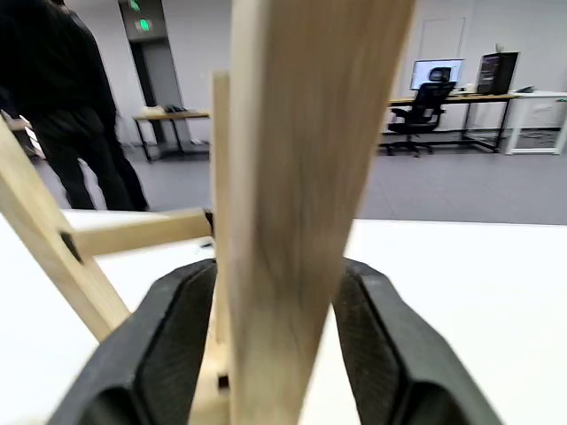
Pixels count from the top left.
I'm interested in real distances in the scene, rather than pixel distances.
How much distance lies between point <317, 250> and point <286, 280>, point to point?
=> 1.2 cm.
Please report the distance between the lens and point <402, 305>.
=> 6.5 cm.
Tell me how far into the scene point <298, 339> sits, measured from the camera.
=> 8.2 cm.
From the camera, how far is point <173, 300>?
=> 7.0 cm.
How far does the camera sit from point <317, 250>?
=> 6.8 cm.
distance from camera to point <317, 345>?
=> 8.4 cm.
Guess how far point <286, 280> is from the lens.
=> 7.1 cm.
